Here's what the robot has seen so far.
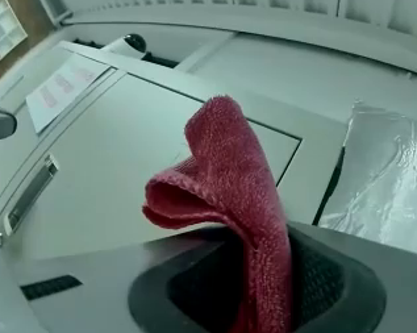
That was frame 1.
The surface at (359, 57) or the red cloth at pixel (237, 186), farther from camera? surface at (359, 57)
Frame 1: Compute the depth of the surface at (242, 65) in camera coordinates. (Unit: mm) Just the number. 937
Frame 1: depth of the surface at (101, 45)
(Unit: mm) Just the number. 2641
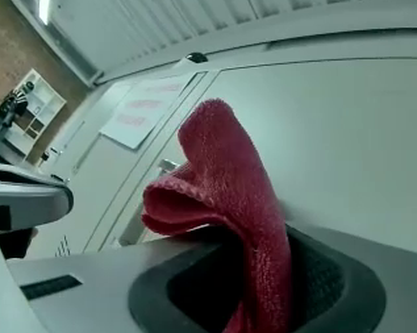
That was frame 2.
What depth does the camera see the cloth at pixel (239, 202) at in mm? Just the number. 79
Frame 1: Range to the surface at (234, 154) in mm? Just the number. 82
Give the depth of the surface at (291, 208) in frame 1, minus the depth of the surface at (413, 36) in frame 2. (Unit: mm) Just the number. -339
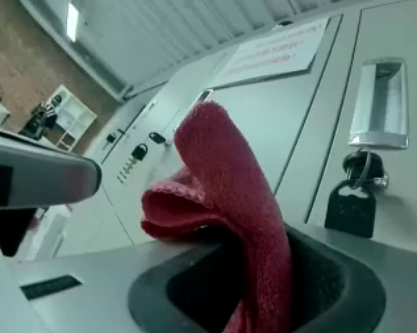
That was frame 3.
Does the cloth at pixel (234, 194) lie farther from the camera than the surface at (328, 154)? no
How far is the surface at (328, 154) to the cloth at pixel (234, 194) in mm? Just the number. 97
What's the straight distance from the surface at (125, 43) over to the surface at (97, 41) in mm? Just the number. 1131
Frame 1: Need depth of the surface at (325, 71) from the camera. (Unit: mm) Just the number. 739
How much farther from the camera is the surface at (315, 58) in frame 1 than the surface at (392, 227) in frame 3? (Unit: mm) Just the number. 716
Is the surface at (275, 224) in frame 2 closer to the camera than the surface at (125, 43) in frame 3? yes
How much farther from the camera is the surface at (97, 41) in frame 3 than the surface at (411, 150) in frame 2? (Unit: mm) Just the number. 3372
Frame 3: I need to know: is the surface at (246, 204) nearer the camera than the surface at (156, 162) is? yes
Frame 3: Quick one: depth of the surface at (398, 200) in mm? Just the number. 83
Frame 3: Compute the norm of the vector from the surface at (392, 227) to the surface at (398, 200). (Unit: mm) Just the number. 16
